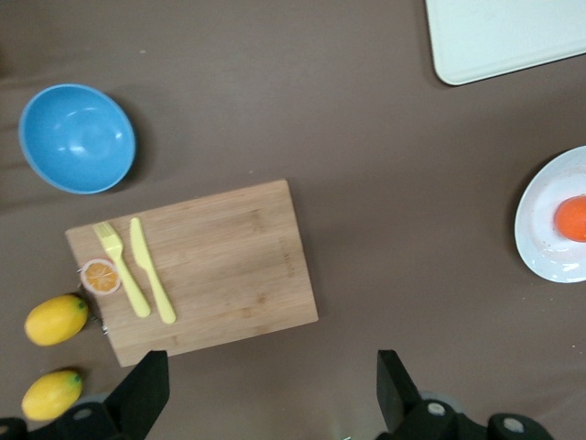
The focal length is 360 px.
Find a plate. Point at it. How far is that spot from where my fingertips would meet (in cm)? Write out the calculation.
Where the fingertips would meet: pixel (273, 358), depth ≈ 16.4 cm
Plate: pixel (549, 248), depth ≈ 59.1 cm
Ahead = object depth - fingertip depth = 59.1 - 16.4 = 42.7 cm
Right of the fingertips ≈ 43.7 cm
Down from the fingertips ≈ -2.0 cm
Straight-line distance = √(ahead² + right² + down²) = √(42.7² + 43.7² + (-2.0)²) = 61.1 cm
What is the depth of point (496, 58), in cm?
51.0
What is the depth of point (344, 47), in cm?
49.3
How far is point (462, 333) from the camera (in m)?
0.62
